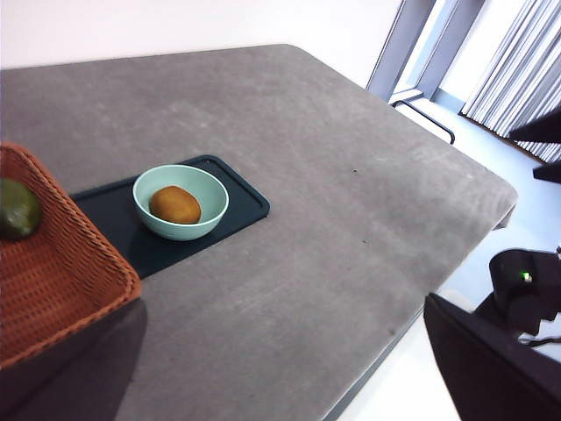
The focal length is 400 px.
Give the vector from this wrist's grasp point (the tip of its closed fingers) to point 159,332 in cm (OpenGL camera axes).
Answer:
(-14.0, -10.3, -31.0)

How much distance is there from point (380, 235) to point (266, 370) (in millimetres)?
320

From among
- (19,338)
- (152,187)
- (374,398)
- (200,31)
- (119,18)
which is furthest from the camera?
(200,31)

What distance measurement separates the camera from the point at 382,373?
47.7 cm

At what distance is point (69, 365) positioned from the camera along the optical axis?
0.086m

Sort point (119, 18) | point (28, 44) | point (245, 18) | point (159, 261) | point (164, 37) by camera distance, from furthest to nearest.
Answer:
point (245, 18), point (164, 37), point (119, 18), point (28, 44), point (159, 261)

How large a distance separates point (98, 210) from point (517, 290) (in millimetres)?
540

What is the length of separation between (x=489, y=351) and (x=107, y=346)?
0.296 ft

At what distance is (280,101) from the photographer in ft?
3.033

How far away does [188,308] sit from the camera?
465mm

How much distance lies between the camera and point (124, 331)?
0.108 metres

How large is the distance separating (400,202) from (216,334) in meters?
0.452

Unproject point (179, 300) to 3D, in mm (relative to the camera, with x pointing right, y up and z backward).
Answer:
(-127, -106, -470)

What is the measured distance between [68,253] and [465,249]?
2.023 ft

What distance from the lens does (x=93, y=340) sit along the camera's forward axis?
95 millimetres

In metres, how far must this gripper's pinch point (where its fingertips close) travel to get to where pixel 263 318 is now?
0.375

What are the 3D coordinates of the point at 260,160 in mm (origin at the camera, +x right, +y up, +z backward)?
(-48, 92, -728)

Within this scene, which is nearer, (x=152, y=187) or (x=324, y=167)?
(x=152, y=187)

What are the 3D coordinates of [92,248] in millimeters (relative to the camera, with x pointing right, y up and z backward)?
(-206, -40, -422)

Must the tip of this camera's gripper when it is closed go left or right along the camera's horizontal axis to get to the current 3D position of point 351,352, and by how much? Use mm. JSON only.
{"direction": "right", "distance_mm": 76}

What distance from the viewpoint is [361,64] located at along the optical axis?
170.1cm

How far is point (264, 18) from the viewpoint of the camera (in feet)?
3.619

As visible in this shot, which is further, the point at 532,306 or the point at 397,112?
the point at 397,112

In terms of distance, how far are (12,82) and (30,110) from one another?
0.094m

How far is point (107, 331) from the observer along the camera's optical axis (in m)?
0.100

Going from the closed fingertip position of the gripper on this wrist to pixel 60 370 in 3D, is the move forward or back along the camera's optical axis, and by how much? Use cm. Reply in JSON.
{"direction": "back", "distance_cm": 4.0}

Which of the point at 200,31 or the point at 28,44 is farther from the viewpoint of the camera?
the point at 200,31
